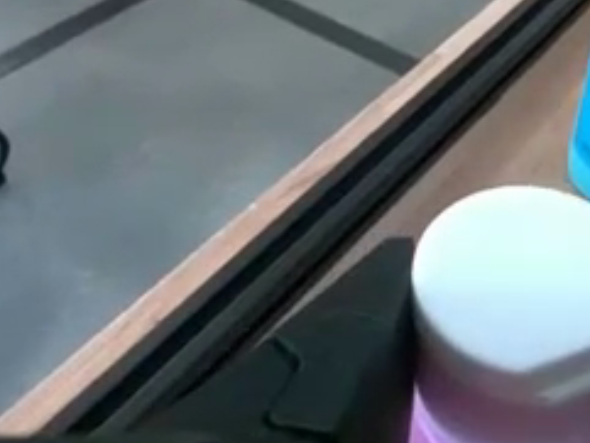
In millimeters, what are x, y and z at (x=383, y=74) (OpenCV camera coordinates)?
(194, -320, 1713)

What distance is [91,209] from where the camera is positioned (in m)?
1.499

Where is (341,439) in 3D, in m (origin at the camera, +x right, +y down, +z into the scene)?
(0.004, 0.017, 0.063)

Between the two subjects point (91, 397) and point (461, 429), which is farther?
point (91, 397)

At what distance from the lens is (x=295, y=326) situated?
82mm

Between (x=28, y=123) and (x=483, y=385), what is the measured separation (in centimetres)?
168.9

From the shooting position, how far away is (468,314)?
0.083 metres

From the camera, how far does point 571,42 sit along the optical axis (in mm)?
377

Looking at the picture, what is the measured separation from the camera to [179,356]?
25.9cm

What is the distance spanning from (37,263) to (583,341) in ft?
4.651

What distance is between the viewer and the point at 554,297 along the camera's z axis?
82 millimetres

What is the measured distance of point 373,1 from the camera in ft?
6.289

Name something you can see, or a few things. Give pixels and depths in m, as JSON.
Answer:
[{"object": "white cap", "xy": [530, 287], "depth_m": 0.084}]

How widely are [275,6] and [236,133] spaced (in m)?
0.460

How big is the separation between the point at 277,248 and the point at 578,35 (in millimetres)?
204

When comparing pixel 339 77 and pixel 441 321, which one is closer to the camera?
pixel 441 321

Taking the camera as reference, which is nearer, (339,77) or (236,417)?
(236,417)

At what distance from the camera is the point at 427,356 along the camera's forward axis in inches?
3.43
